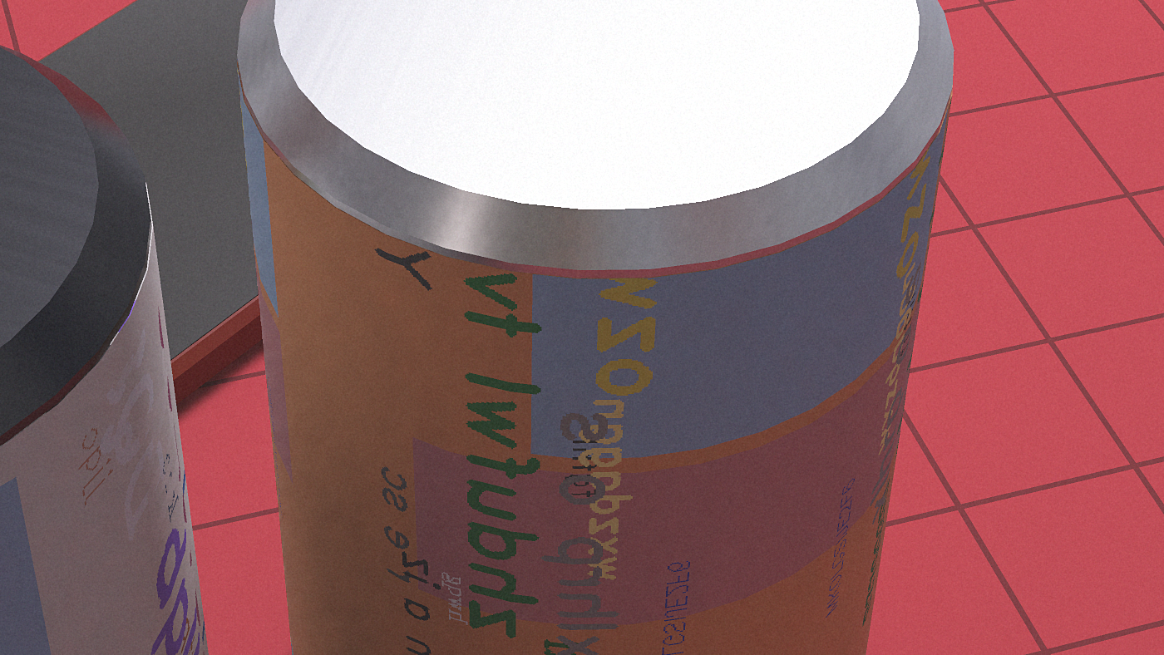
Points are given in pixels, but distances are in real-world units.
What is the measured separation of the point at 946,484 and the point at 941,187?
68 millimetres

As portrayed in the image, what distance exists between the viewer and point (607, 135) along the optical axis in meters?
0.236

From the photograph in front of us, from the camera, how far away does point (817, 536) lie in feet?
0.875

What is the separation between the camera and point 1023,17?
0.440m

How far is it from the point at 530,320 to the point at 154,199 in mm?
166

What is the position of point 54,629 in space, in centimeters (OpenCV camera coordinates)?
(-4.5, 2.6, 21.1)

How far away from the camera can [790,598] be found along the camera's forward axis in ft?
0.886

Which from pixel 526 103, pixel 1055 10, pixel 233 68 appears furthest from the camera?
pixel 1055 10

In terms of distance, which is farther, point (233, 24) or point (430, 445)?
point (233, 24)

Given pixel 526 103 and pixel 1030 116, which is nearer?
pixel 526 103

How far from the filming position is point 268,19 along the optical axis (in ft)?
0.819

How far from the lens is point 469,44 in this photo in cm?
24.6

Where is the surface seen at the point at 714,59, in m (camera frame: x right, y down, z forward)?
(0.013, -0.027, 0.245)

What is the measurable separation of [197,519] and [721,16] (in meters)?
0.132

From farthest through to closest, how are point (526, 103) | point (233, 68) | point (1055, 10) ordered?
point (1055, 10)
point (233, 68)
point (526, 103)

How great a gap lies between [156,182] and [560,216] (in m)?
0.174

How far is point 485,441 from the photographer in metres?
0.245

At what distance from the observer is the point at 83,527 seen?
0.683 ft

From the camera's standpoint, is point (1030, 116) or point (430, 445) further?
point (1030, 116)

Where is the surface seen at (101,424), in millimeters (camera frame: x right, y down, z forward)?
(-40, 8, 205)

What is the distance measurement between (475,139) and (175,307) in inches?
5.59

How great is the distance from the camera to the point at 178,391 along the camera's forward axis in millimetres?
360

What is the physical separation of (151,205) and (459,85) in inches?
6.03
